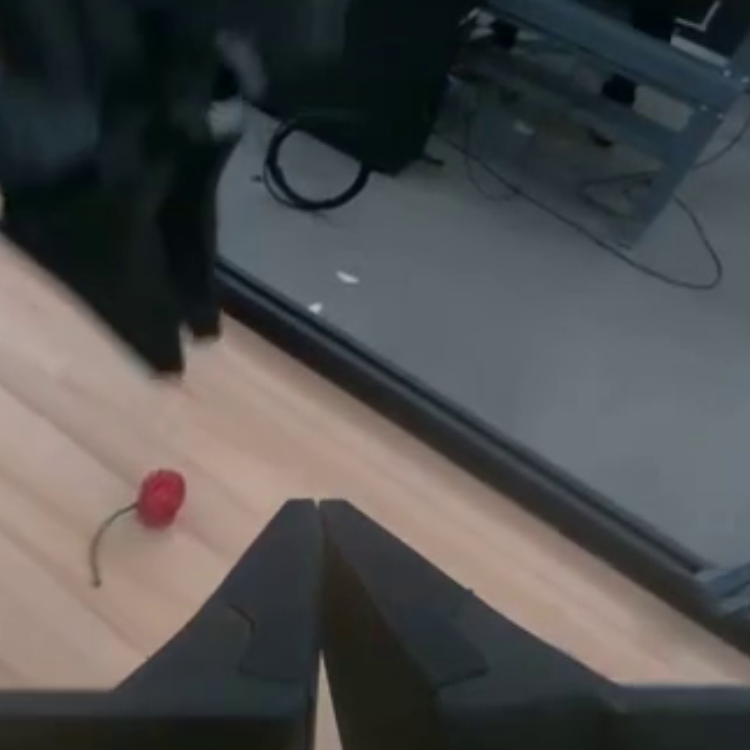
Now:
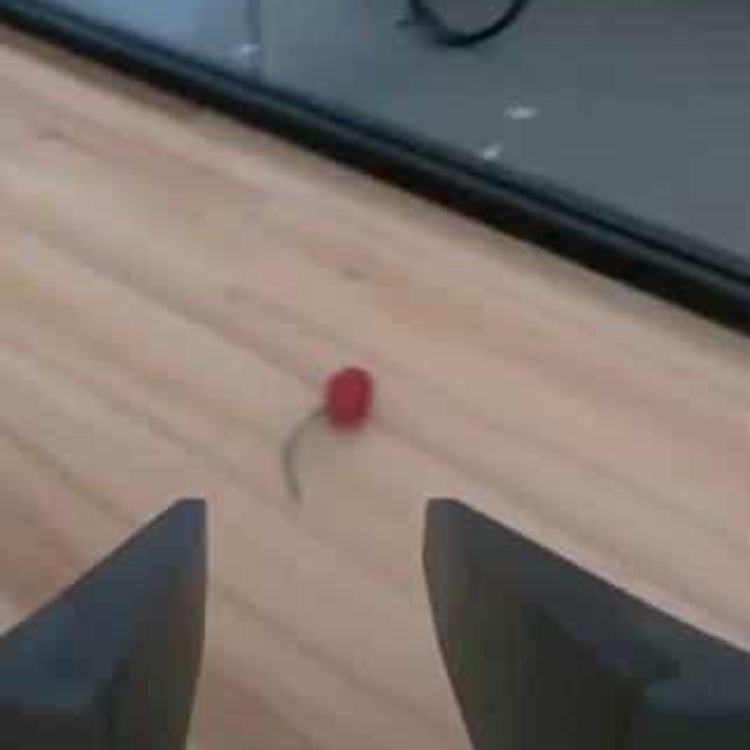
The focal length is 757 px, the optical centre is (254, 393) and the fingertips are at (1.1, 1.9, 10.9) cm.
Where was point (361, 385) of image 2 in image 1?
[176, 489]
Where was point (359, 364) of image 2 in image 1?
[174, 468]
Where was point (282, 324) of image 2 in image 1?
[108, 420]
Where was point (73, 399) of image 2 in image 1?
out of view
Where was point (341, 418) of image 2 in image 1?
[150, 515]
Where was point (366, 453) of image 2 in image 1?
[166, 549]
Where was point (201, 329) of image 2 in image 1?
[27, 411]
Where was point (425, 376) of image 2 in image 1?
[230, 487]
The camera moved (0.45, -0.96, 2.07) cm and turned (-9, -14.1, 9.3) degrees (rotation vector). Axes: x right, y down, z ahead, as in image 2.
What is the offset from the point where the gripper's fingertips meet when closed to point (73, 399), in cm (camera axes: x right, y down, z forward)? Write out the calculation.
Same point in image 1: out of view, so can't triangulate
Depth ≈ 33.4 cm
Right of the camera = (x - centre x) × depth / focal length = (73 - 254) × 33.4 / 757 = -8.0 cm
Down from the camera = (y - centre y) × depth / focal length = (399 - 393) × 33.4 / 757 = 0.3 cm
Offset = (right, down, depth) - fingertips = (-8.0, 0.3, 33.4) - (1.1, 1.9, 10.9) = (-9.1, -1.6, 22.5) cm
Is that point where the fingertips would close? no
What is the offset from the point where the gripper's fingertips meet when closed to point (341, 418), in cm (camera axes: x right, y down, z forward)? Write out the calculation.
Same point in image 1: (150, 515)
Lens distortion: small
Corrected for the turn = (150, 515) rotated by (9, 14.1, -9.3) degrees = (348, 395)
Disparity in y = 395 - 418 = -23 px
Pixels from centre = 395 - 393 = 2 px
Depth = (focal length × move down - pixels from centre × move ahead) / disparity = (757 × (-0.96) - 2 × 2.07) / (-23) = (-726.72 - 4.14) / (-23) = -730.86 / (-23) = 31.8 cm
Right of the camera = (x - centre x) × depth / focal length = (341 - 254) × 31.8 / 757 = 3.7 cm
Down from the camera = (y - centre y) × depth / focal length = (418 - 393) × 31.8 / 757 = 1.1 cm
Offset = (right, down, depth) - fingertips = (3.7, 1.1, 31.8) - (1.1, 1.9, 10.9) = (2.6, -0.8, 20.9) cm
Is that point where the fingertips would close? no
